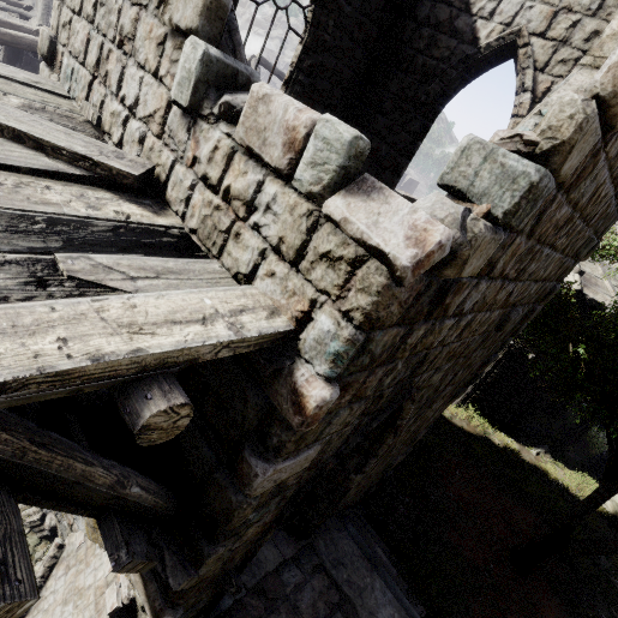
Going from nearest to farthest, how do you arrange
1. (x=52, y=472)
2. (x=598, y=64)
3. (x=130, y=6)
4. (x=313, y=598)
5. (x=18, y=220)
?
1. (x=52, y=472)
2. (x=18, y=220)
3. (x=598, y=64)
4. (x=130, y=6)
5. (x=313, y=598)

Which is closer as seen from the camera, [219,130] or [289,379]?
[289,379]

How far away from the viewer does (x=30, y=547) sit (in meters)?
6.01

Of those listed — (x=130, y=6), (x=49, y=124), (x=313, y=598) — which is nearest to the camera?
(x=49, y=124)

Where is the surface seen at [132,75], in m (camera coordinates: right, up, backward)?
(-1.68, 2.23, -3.74)

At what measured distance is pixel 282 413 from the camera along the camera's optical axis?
101 inches

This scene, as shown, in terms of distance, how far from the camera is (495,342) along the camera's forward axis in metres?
6.14

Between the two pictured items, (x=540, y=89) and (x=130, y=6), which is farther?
(x=540, y=89)

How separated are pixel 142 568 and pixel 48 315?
2003 mm

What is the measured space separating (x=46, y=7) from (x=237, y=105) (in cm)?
1661

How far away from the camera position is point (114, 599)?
14.0 ft

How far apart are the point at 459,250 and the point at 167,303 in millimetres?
1729

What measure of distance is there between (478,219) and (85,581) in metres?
5.98

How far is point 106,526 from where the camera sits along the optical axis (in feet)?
8.43

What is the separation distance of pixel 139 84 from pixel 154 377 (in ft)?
10.3

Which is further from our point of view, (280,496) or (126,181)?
(280,496)

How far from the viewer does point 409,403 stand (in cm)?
451

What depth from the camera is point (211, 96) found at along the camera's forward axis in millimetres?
3043

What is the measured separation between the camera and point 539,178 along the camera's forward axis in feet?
7.26

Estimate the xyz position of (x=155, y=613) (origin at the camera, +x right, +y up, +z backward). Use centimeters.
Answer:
(-161, -320, -397)

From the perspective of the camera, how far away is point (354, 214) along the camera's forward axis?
2.18 metres

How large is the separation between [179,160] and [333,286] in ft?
6.39

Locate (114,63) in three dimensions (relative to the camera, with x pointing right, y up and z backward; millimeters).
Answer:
(-1957, 2479, -3966)
